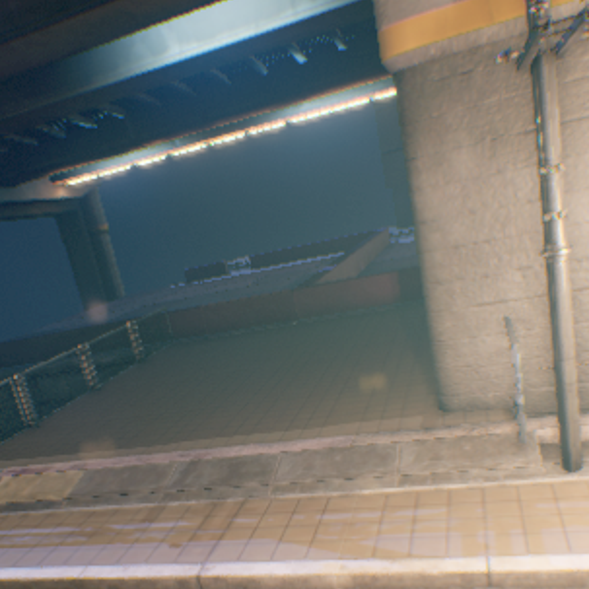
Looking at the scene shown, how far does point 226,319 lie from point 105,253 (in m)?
27.5

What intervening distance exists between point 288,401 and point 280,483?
319 cm

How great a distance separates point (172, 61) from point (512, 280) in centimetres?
1362

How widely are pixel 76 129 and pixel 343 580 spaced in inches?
1200

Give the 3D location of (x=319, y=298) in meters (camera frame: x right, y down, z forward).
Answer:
(0.69, 0.26, 18.49)

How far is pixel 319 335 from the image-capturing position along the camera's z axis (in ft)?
52.8

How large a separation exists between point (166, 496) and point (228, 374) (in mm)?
5903

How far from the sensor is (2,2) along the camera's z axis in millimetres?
13766

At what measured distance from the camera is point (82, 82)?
19.5 metres

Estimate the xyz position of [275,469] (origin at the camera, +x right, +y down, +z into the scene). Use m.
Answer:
(-0.26, 2.35, 7.99)

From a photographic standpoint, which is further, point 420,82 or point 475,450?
point 420,82

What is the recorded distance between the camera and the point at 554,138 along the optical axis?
6314mm

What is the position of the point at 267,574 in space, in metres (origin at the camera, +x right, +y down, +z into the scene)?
(-0.27, 2.77, 5.74)

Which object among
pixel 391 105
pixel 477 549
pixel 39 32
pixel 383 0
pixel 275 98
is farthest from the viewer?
pixel 391 105

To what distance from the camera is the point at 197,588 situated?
235 inches

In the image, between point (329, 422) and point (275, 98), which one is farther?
point (275, 98)

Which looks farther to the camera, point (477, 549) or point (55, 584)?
point (55, 584)

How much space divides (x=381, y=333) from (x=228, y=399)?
4.64m

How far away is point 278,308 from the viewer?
1884cm

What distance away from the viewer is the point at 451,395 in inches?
344

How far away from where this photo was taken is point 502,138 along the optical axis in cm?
809

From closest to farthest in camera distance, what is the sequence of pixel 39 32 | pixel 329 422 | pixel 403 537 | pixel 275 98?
pixel 403 537 → pixel 329 422 → pixel 39 32 → pixel 275 98

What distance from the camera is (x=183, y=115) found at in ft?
100
